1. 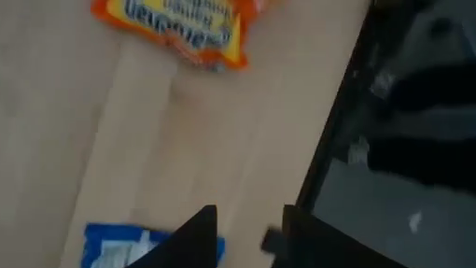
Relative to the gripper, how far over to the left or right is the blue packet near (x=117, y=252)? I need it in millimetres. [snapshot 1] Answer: 101 to the left
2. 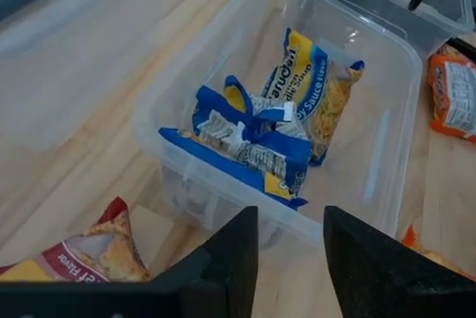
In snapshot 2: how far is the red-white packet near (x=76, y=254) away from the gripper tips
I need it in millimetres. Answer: 215
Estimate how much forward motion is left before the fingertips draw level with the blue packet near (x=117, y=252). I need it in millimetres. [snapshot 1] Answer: 115
